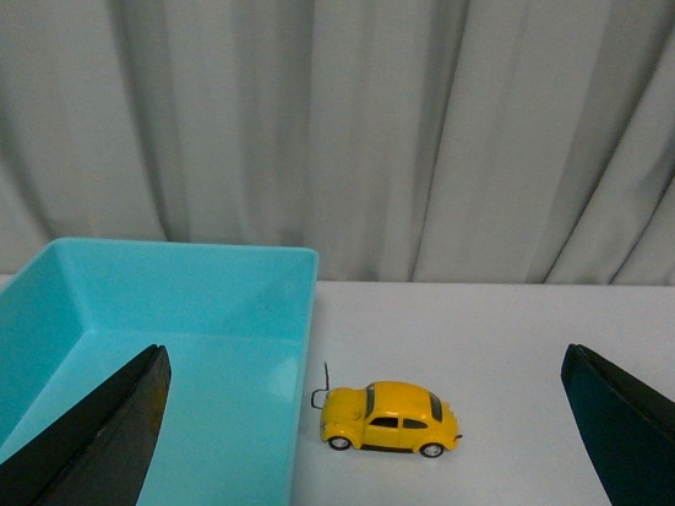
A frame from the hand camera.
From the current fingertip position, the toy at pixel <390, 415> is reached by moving 4.7 cm to the right, 21.5 cm down and 16.8 cm forward.
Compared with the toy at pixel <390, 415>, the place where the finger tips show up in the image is higher.
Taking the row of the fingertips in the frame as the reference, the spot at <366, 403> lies below it.
